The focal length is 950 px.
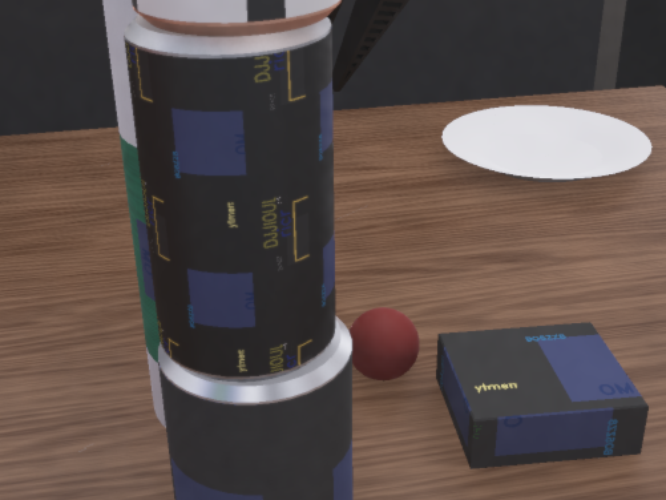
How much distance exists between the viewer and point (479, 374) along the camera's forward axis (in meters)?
0.475

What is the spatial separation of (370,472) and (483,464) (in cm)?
5.4

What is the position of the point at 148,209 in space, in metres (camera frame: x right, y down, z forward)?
(-0.062, -0.014, 0.318)

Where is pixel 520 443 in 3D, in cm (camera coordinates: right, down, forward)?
(8.9, 9.2, 45.2)

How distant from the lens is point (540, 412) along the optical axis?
0.447 m

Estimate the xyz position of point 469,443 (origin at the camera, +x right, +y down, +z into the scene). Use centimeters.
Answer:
(6.5, 9.2, 45.3)

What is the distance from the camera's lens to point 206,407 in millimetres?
335

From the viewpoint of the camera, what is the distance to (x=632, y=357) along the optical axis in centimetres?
54.1

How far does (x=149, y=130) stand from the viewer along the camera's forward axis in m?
0.298

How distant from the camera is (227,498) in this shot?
35.1 cm

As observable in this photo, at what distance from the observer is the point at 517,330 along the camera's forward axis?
511 millimetres

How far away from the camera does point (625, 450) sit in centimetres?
46.2

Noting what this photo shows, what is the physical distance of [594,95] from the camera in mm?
954
